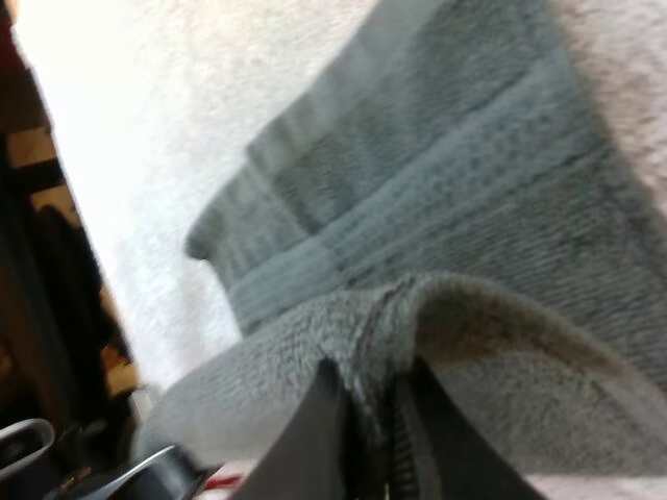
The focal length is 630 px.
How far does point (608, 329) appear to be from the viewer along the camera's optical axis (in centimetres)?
17.0

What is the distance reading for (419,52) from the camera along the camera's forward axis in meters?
0.19

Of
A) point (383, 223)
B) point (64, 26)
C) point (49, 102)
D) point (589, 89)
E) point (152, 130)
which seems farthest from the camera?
point (49, 102)

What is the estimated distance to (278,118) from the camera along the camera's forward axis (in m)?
0.27

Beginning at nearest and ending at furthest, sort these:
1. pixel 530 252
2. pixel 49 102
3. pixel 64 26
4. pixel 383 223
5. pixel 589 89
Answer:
pixel 589 89
pixel 530 252
pixel 383 223
pixel 64 26
pixel 49 102

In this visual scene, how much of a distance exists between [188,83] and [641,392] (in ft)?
0.85

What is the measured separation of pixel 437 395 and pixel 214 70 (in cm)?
24.8

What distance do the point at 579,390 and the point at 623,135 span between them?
2.77 inches

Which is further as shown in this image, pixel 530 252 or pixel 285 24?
pixel 285 24

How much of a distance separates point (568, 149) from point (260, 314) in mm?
227

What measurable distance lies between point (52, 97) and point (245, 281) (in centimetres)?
32.6

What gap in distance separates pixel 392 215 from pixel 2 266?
1.35m

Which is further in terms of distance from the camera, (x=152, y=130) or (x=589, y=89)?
(x=152, y=130)

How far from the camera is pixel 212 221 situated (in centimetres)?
36.3

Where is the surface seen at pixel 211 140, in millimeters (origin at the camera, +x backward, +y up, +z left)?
(-330, 62, 67)

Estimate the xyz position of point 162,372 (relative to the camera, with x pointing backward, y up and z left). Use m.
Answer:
(-0.569, -0.100, 0.160)

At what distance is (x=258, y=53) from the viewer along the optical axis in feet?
0.87

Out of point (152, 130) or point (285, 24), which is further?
point (152, 130)

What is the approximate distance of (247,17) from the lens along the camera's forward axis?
0.26m

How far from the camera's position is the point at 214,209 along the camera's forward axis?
0.36 m

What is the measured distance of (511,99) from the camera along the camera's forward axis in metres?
0.17

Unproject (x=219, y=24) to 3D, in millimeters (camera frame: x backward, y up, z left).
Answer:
(-285, 105, 54)

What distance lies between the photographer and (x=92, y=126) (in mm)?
496
